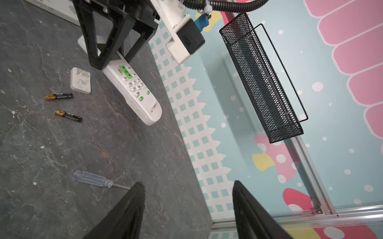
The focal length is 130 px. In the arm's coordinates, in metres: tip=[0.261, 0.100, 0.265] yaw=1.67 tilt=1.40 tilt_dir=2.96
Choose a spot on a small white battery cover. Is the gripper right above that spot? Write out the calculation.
Small white battery cover: at (81, 81)
Going straight down, the gripper lands at: (31, 225)
Error right in the image ≈ -0.070 m (as if seen from straight overhead; perspective puts the point's pixel right of the landing spot)
Error up in the image ≈ 0.244 m
Image right, in the arm's axes = (cos(yaw), sin(yaw)) = (cos(1.67), sin(1.67)) = (-0.099, 0.995)
Image up, in the arm's axes = (-sin(yaw), cos(yaw)) = (-0.995, -0.099)
Move = error right × image right + error up × image up = -0.070 × (-0.099, 0.995) + 0.244 × (-0.995, -0.099) = (-0.236, -0.094) m
Goal = tip + move = (0.261, 0.100) + (-0.236, -0.094) = (0.025, 0.006) m
Distance to move = √((-0.236)² + (-0.094)²) = 0.254 m
Lined up (within 0.02 m)? 0.254 ≥ 0.02, so no
